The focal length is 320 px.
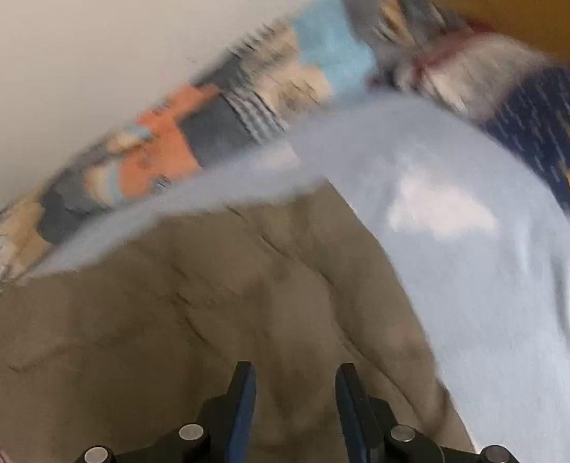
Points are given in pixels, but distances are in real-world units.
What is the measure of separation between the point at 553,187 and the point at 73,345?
539 millimetres

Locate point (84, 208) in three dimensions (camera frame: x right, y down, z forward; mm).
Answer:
(-476, -75, 665)

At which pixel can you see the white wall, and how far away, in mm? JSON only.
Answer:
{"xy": [64, 58], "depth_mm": 805}

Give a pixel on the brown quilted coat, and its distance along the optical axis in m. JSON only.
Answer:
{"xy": [174, 314], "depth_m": 0.193}

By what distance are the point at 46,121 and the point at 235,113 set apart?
843mm

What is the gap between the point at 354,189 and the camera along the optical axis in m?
0.419

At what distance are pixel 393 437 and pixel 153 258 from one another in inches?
8.23

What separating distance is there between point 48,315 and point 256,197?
0.353 m

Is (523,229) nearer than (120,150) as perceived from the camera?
Yes

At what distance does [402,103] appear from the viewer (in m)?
0.627

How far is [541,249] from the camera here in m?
0.253

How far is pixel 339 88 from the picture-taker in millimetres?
631

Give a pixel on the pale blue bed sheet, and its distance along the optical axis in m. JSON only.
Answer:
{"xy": [534, 293], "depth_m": 0.218}

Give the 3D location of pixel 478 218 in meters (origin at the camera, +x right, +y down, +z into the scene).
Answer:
(0.211, -0.023, 0.311)

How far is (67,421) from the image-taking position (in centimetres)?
14.3

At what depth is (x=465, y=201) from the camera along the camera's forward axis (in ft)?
1.106

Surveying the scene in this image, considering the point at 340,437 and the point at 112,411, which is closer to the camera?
the point at 340,437

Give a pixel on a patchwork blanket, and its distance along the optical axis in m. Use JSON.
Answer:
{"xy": [174, 147], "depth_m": 0.624}

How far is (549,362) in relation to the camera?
16.8cm

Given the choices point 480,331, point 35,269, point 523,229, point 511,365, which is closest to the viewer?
point 511,365

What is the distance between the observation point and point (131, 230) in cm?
57.6
